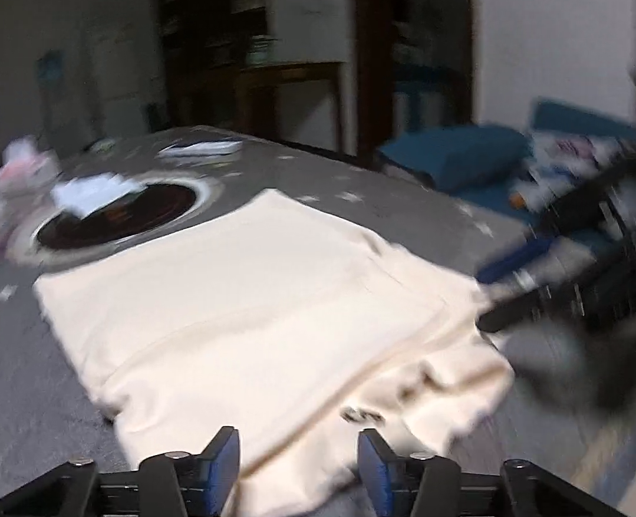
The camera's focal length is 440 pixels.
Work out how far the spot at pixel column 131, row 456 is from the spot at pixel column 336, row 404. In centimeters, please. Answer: 10.8 cm
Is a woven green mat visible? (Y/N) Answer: N
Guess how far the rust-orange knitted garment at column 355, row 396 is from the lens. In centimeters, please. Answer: not in this picture
